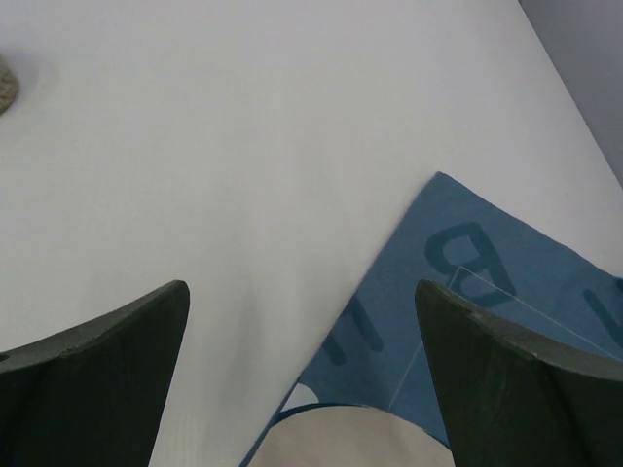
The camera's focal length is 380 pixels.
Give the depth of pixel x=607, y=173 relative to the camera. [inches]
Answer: 10.8 in
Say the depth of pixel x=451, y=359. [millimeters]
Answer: 115 mm
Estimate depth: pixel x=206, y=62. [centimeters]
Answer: 30.7 cm
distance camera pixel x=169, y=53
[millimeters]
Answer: 311 mm
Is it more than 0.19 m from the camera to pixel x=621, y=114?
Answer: Yes
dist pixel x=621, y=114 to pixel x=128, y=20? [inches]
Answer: 16.1 in
